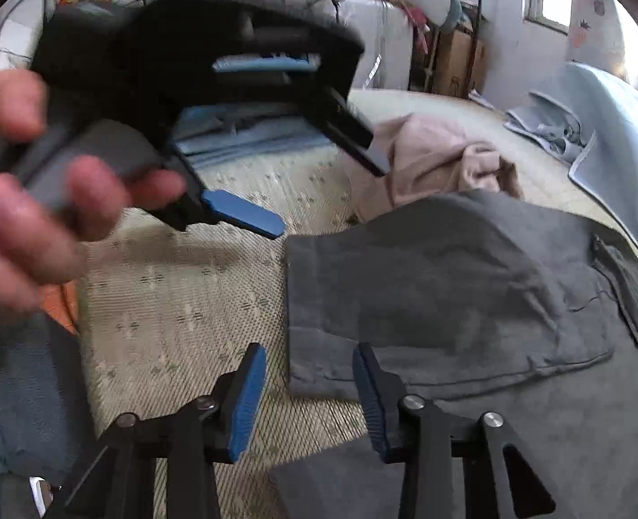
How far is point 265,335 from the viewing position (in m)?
0.177

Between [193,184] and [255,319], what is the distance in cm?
10.6

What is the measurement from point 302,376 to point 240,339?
49mm

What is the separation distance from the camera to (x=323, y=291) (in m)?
0.198

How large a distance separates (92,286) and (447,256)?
0.305m

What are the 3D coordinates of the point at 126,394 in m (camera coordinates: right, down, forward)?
(-0.131, 0.090, 0.137)

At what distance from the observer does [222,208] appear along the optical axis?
18.8 centimetres

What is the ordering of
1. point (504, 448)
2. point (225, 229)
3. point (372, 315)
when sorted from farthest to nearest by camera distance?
point (225, 229) > point (372, 315) > point (504, 448)

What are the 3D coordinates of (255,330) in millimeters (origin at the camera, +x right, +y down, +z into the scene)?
(-43, 48, 180)

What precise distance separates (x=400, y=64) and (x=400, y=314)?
43.92 inches

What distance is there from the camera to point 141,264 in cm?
21.8

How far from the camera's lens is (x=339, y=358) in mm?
164

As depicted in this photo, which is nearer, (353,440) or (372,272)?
(353,440)

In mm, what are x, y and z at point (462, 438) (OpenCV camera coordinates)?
(42, 50, 59)

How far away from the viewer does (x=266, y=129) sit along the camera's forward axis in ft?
1.174

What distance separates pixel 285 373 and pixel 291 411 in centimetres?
2.4

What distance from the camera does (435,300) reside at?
0.167 meters

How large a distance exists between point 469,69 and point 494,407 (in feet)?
4.751

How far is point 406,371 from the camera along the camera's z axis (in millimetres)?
153

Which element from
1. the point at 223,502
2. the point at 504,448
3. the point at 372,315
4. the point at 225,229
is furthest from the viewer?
the point at 225,229

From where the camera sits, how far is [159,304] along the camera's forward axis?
190mm

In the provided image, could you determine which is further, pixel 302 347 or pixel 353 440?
pixel 302 347

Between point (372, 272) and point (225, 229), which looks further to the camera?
point (225, 229)
